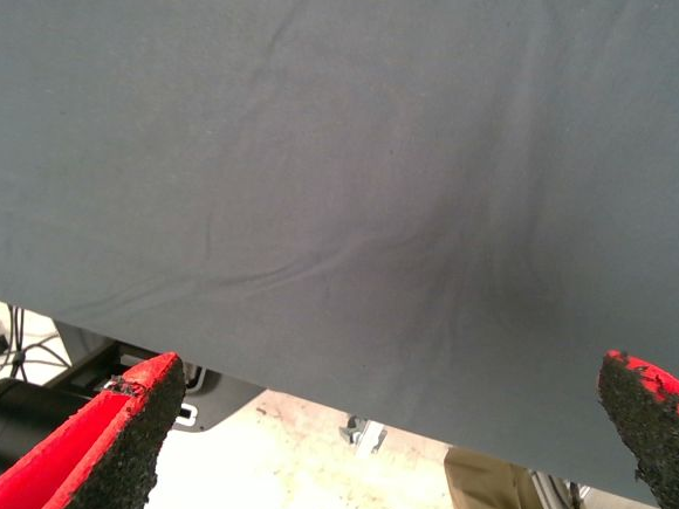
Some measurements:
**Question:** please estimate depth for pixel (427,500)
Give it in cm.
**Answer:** approximately 148.2 centimetres

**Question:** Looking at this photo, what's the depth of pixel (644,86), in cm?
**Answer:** approximately 24.1 centimetres

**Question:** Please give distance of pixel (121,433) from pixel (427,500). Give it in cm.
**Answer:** approximately 164.6 centimetres

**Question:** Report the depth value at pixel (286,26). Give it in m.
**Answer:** approximately 0.243 metres

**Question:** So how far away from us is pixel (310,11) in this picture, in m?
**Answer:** approximately 0.239 metres

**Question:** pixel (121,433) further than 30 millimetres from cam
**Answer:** yes

